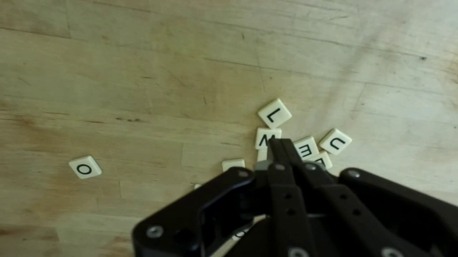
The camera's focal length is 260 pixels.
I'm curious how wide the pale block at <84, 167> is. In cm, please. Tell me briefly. 2 cm wide.
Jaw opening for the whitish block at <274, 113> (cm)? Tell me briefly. 2 cm
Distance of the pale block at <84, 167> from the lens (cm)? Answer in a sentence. Its depth is about 21 cm.
